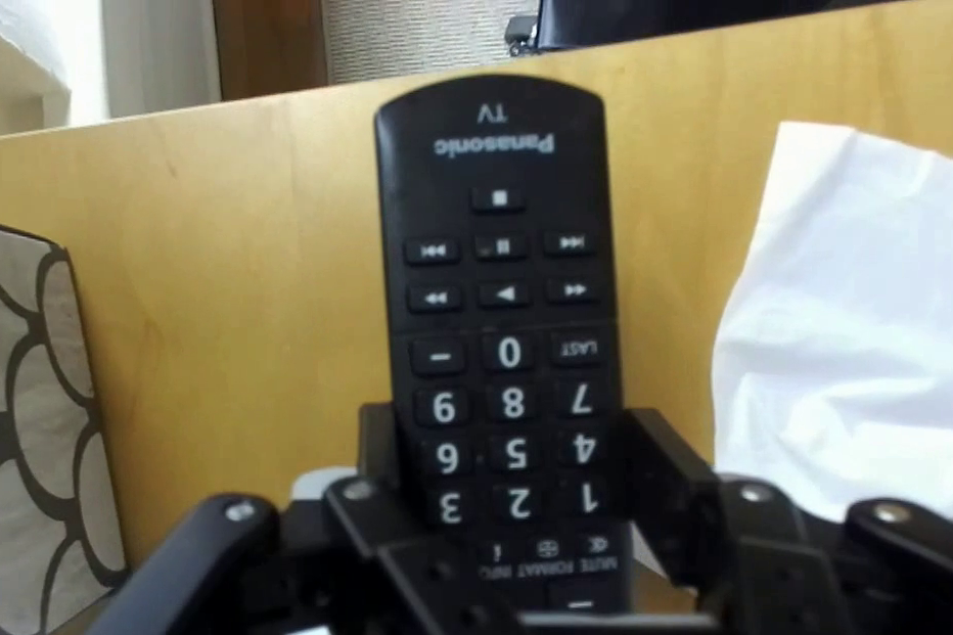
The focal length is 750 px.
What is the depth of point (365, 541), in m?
0.106
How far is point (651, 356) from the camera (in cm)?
23.0
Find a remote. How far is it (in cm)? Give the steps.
Location: (491, 141)
Edge pixels: (390, 354), (617, 339)
Span in pixels = √((617 − 390)² + (354 − 339)²) = 227 px
Actual span ≈ 4.9 cm
Distance from the camera = focal length × actual span / span in pixels = 750 × 4.9 / 227 = 16.2 cm
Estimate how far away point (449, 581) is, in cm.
9.4
